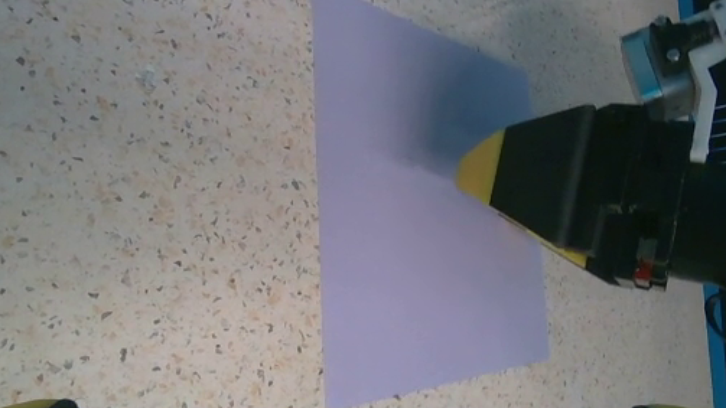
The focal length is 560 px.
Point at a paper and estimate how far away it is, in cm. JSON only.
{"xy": [432, 281], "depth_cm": 29.7}
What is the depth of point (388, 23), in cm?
29.5
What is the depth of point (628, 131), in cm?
23.1
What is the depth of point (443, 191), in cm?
31.2
